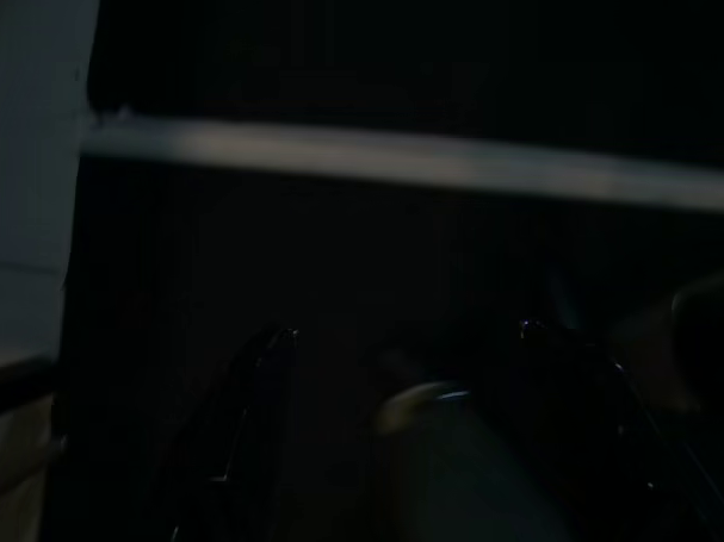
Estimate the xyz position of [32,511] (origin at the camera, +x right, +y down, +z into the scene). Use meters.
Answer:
(-0.481, 0.352, 0.708)

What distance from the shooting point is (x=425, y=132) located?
66.9cm

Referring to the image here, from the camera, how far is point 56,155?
702mm

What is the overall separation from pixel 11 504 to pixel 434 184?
769mm

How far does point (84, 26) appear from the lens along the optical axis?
705mm

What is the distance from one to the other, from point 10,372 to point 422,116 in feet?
2.164

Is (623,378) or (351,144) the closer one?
(623,378)

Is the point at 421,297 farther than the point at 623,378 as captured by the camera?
Yes

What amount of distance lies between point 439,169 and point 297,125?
20.8cm

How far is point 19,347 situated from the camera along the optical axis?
27.83 inches

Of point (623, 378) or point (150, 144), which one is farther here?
point (150, 144)

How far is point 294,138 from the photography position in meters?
0.684

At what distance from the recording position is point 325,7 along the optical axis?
699 millimetres

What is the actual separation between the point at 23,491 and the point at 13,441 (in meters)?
0.074

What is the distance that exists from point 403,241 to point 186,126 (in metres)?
0.350

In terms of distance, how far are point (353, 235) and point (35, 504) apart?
61.0 cm

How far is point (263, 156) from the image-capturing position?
2.248 ft

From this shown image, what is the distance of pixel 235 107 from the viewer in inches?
27.27

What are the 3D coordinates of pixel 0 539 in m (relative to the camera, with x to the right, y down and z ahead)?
(-0.529, 0.393, 0.712)

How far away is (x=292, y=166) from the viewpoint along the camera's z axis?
68.1 centimetres

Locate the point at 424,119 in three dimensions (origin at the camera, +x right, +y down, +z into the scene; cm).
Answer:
(8.6, -20.9, 67.1)
